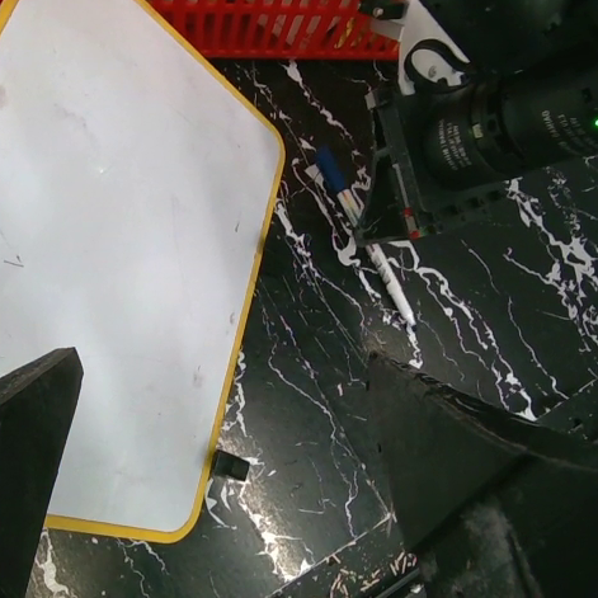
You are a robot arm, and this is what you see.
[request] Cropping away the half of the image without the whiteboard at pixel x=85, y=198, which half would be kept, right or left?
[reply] Left
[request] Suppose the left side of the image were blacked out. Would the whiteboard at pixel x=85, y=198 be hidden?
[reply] Yes
